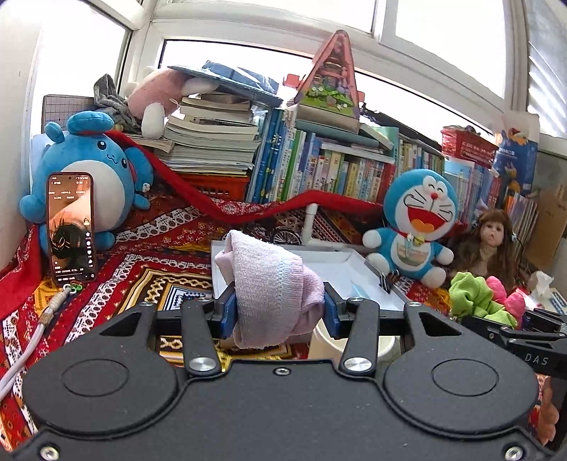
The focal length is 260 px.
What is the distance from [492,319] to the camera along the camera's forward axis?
6.88 inches

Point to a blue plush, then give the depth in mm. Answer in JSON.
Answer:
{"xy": [112, 188], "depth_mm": 375}

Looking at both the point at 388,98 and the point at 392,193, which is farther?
the point at 388,98

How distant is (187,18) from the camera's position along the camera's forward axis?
0.57 meters

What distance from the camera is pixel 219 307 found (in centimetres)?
10.8

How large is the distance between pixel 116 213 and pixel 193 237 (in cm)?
17.1

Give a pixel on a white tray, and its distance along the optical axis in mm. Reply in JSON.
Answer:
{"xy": [358, 273], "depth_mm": 513}

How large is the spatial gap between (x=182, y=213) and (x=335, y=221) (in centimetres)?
35.8

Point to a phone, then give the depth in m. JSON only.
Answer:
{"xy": [72, 227], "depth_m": 0.298}

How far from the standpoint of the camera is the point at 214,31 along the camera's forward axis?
60.6 cm

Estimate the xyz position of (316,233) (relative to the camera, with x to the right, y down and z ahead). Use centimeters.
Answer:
(8.5, 2.3, 63.7)

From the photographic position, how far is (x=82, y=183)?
1.021 ft

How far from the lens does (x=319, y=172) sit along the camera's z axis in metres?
0.62

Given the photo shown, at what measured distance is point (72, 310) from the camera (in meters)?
0.25

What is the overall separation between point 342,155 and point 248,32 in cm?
45.9

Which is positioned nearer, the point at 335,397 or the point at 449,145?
the point at 335,397

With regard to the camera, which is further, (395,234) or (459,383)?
(395,234)

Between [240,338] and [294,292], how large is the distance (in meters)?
0.04

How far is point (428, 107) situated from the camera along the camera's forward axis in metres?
0.77

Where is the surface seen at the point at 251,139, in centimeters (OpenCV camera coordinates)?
(-6.0, -16.9, 51.1)
